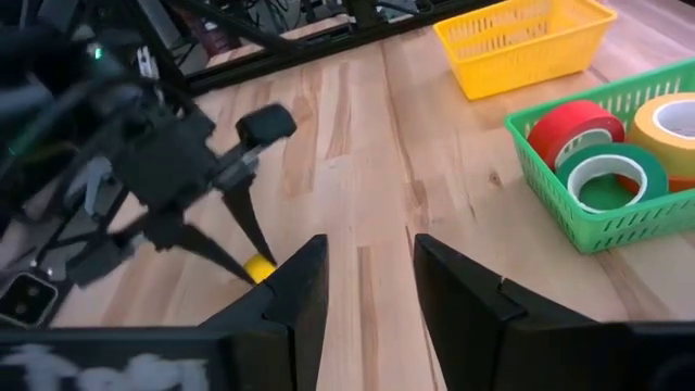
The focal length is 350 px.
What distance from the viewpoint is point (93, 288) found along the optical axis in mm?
366

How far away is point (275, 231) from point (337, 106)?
0.210m

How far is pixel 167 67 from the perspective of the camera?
24.20 inches

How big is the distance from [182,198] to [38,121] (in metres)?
0.093

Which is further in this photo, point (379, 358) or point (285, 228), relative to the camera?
point (285, 228)

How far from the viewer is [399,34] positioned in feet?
1.887

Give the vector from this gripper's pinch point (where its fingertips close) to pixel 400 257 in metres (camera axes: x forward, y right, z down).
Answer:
(0.174, 0.034, 0.033)

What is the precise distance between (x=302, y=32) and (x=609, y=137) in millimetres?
568

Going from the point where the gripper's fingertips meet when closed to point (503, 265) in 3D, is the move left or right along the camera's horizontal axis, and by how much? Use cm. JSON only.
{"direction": "right", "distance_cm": 10.2}

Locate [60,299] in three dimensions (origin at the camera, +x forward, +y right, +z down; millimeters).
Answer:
(359, -291, 108)

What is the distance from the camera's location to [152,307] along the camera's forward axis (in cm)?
32.3

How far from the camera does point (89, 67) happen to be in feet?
0.715

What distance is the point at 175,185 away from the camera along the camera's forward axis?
0.758 ft

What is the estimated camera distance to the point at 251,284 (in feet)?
0.970

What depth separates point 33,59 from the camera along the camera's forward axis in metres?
0.207

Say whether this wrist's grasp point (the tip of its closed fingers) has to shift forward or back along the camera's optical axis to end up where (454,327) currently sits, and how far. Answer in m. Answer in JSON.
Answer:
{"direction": "back", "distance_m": 0.025}

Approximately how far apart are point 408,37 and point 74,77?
46.9 cm

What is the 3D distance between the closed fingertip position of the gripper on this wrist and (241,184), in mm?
174

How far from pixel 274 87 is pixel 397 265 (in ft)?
1.347

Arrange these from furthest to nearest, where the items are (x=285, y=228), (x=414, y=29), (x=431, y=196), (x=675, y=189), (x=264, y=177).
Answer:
(x=414, y=29), (x=264, y=177), (x=285, y=228), (x=431, y=196), (x=675, y=189)

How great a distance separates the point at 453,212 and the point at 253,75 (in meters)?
0.471

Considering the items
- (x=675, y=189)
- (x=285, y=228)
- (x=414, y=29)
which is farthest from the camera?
(x=414, y=29)

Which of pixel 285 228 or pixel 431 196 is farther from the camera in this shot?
pixel 285 228

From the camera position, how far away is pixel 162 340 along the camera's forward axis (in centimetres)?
3.5

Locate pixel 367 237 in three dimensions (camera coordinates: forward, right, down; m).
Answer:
(0.307, 0.020, 0.038)

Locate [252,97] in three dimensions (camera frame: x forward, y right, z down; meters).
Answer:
(0.577, -0.151, -0.157)

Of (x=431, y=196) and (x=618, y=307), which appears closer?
(x=618, y=307)
